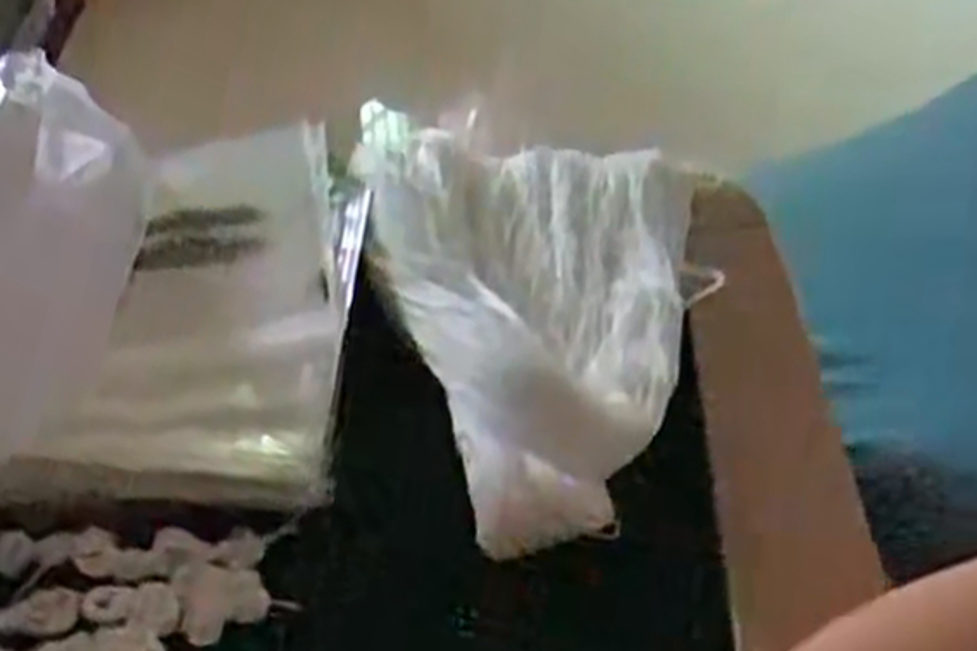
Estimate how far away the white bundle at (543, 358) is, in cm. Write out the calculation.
Opposite edges: (523, 149), (521, 555)
Actual span ≈ 17.7 cm
Apparent span = sqrt((523 - 521)^2 + (555 - 149)^2) = 406 px
Focal length ≈ 1290 px
Distance = focal length * actual span / apparent span = 1290 * 17.7 / 406 = 56.2 cm
